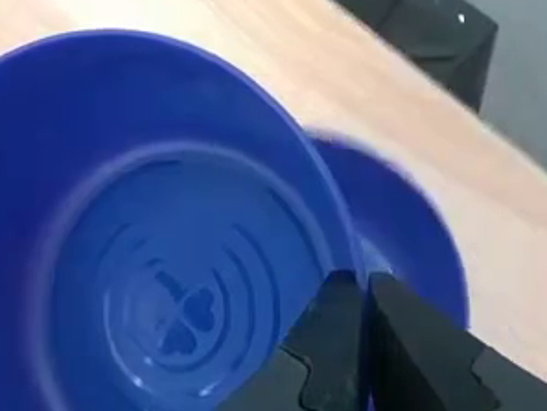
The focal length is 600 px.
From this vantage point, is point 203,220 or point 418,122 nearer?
point 203,220

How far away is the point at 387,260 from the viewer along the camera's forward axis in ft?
0.624

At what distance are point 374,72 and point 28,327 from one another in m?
0.172

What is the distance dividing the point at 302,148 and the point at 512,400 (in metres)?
0.065

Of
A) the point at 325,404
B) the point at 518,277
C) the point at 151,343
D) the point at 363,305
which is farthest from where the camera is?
the point at 518,277

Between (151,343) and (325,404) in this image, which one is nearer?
(325,404)

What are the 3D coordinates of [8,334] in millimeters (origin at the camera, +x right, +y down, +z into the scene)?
(-70, 34, 163)

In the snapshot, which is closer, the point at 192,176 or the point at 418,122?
the point at 192,176

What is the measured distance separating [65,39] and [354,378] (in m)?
0.103

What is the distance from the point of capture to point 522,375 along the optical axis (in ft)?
0.217

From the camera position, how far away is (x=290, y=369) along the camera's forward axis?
6.9cm

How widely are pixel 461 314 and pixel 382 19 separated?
0.763 metres

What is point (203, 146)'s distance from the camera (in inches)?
6.11

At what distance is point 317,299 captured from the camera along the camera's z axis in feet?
0.305

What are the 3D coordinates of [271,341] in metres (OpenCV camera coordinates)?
(0.000, 0.033, 0.148)

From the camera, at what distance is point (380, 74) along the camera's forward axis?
0.259 m

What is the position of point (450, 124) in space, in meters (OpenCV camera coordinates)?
(0.074, -0.034, 0.245)

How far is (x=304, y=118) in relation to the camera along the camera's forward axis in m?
0.260

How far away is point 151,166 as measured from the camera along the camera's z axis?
160 millimetres

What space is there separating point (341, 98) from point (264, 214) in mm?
124

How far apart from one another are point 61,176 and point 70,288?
0.031 metres

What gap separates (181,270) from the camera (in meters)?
0.157

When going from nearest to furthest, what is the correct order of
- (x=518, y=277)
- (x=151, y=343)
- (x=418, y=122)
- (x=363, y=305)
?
(x=363, y=305)
(x=151, y=343)
(x=518, y=277)
(x=418, y=122)
